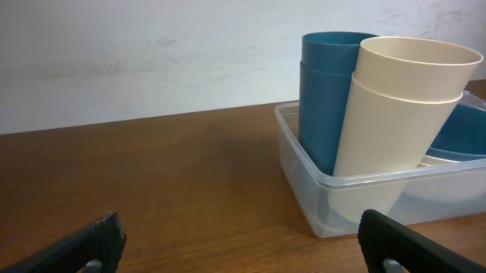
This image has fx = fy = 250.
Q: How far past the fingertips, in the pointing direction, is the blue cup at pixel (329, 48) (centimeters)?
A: Approx. 20.3 cm.
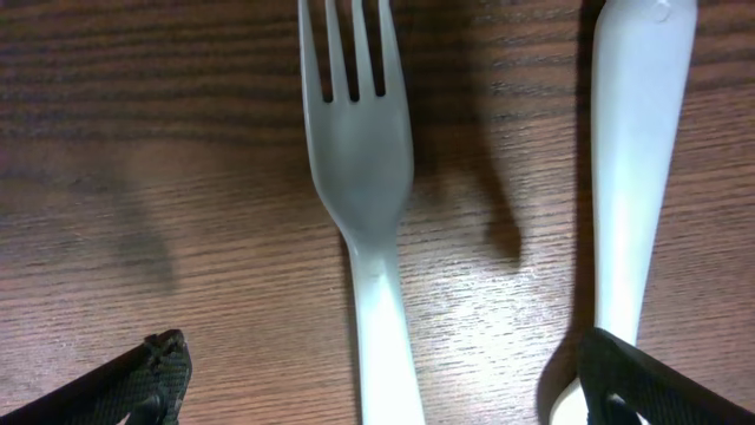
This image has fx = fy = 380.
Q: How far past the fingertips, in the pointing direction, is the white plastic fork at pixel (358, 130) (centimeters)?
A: Approx. 2.1 cm.
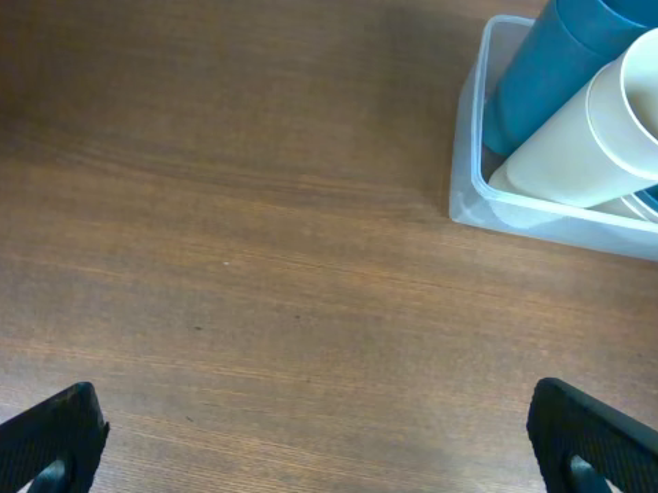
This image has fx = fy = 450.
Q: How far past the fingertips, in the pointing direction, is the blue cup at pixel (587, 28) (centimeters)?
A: Approx. 26.4 cm.
